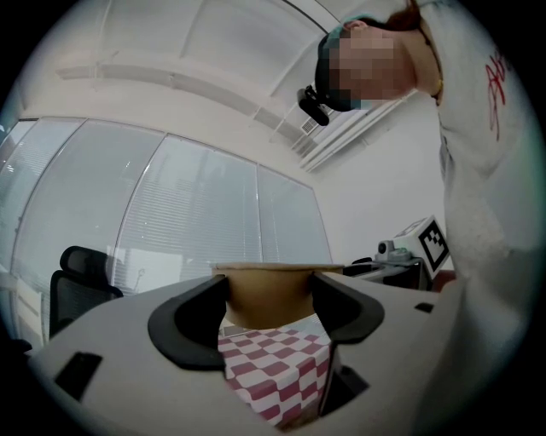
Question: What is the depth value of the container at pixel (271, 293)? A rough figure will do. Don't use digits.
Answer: eight centimetres

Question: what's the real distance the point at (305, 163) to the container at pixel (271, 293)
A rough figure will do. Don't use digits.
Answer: two hundred forty-two centimetres

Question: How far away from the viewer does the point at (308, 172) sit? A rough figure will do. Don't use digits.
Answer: two hundred thirty-one centimetres

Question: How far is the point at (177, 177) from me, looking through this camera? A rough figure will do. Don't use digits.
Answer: ninety centimetres

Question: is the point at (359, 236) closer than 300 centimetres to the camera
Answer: yes

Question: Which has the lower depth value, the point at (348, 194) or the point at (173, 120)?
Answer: the point at (173, 120)

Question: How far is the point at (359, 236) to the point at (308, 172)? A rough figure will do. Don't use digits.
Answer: one hundred forty-three centimetres

